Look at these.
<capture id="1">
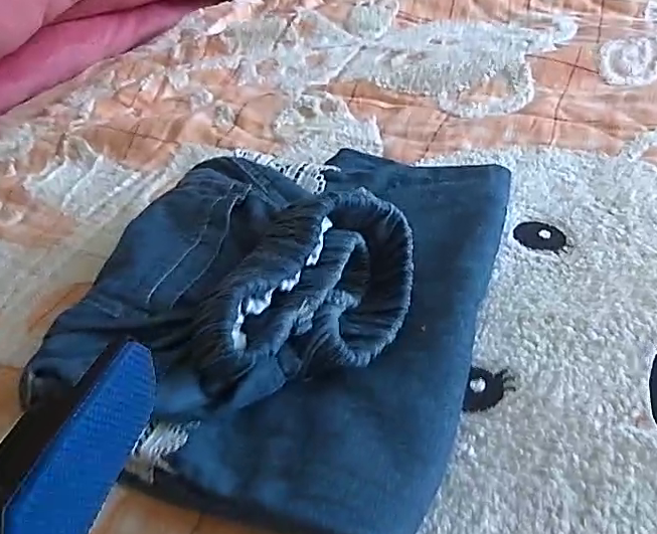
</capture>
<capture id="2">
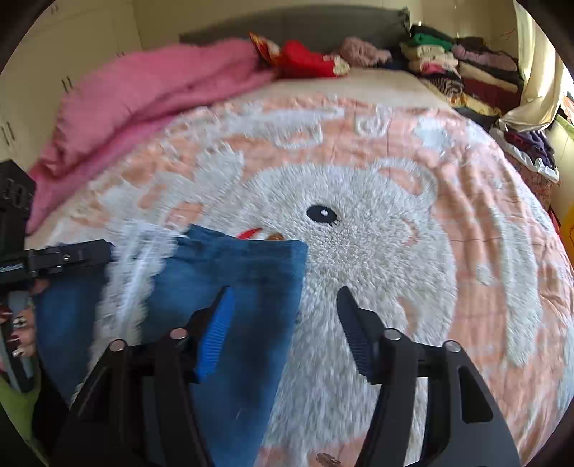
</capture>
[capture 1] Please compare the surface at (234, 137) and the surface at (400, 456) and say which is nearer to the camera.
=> the surface at (400, 456)
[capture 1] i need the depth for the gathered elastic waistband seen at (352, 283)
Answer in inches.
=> 11.4 in
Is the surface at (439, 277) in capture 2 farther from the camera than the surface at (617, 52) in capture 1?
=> no
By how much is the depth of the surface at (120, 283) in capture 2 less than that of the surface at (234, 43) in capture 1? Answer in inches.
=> 19.1 in
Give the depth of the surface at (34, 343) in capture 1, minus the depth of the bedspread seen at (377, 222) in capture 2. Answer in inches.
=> 5.5 in
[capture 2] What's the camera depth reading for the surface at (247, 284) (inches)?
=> 6.0 in
